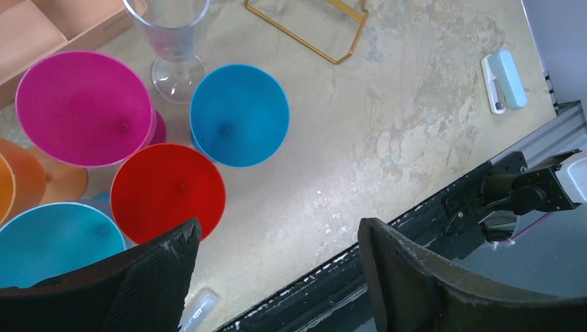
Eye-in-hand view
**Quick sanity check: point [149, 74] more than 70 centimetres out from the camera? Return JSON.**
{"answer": false}

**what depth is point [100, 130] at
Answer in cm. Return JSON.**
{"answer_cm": 30.4}

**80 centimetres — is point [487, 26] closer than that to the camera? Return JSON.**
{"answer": true}

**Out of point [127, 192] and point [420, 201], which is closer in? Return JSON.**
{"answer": "point [127, 192]"}

